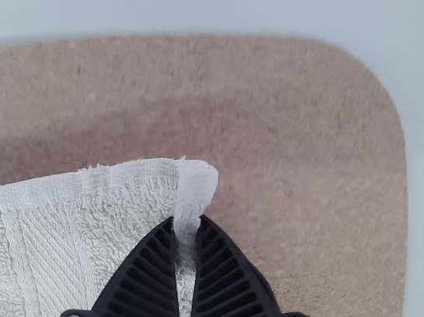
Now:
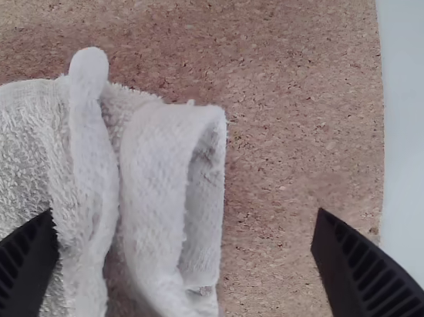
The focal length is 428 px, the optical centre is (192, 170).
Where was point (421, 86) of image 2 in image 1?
out of view
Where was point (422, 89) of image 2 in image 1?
out of view
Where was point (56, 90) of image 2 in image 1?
moved
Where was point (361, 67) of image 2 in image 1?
out of view
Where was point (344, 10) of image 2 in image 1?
out of view
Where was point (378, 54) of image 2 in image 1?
out of view
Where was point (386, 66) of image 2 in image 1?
out of view
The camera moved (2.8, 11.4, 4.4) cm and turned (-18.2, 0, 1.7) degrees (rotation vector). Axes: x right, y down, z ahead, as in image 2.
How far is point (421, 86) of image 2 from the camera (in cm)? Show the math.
Same point in image 1: out of view, so can't triangulate
Estimated depth ≈ 12.4 cm
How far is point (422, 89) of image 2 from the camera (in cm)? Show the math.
Same point in image 1: out of view, so can't triangulate
Estimated depth ≈ 12.4 cm
